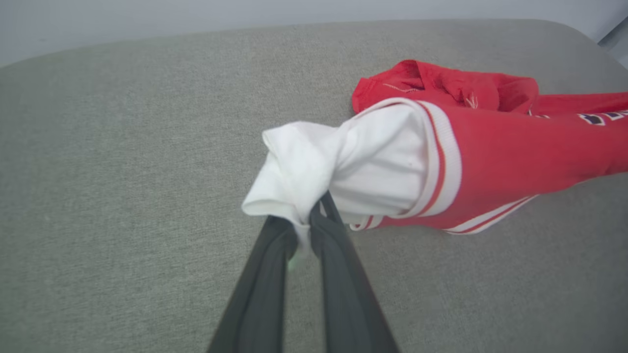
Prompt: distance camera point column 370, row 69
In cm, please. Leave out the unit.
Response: 30.7

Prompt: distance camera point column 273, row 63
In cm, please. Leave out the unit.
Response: 30.8

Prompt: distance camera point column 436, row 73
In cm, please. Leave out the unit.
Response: 26.9

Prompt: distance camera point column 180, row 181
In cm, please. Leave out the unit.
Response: 21.6

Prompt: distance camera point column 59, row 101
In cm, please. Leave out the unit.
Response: 26.0

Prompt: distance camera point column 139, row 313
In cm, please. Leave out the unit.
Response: 16.9

